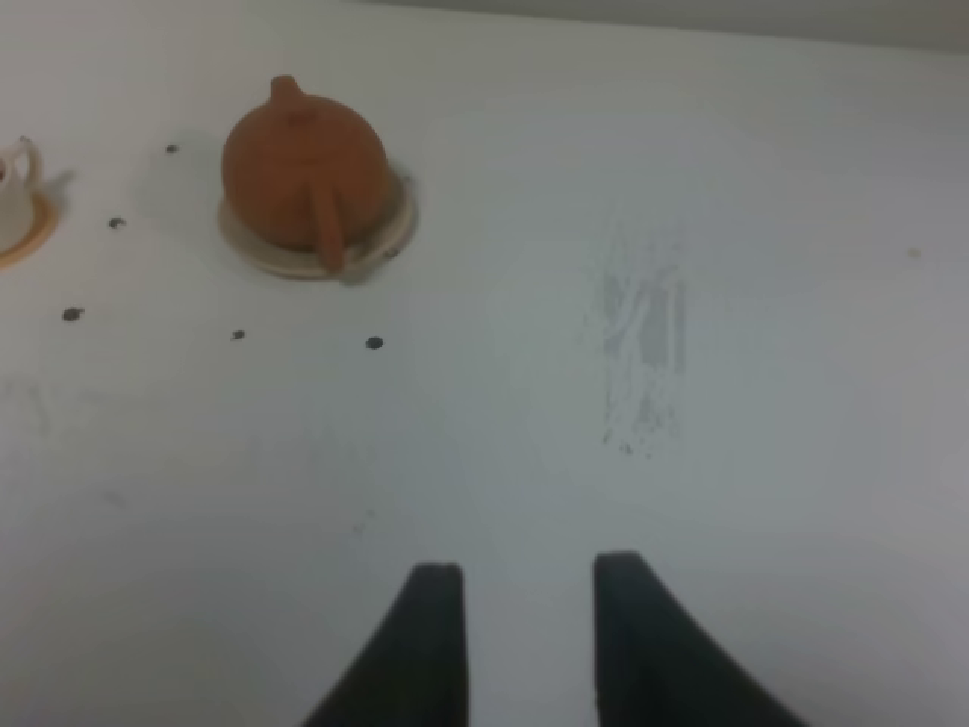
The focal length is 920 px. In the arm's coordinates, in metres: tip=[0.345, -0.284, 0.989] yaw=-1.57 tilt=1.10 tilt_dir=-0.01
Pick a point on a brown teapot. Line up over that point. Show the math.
Brown teapot: at (308, 177)
Where the gripper would land: below the image
Error right in the image ≈ -0.076 m
Error up in the image ≈ 0.320 m
Image right, in the arm's axes = (cos(yaw), sin(yaw)) = (cos(-1.57), sin(-1.57)) = (0.001, -1.000)
Image up, in the arm's axes = (-sin(yaw), cos(yaw)) = (1.000, 0.001)
Move = error right · image right + error up · image up = -0.076 · (0.001, -1.000) + 0.320 · (1.000, 0.001) = (0.320, 0.076) m
New position = tip + move = (0.345, -0.284) + (0.320, 0.076) = (0.665, -0.208) m
Distance to move = √(0.320² + 0.076²) = 0.329 m
Lined up already (within 0.02 m)? 0.329 ≥ 0.02, so no
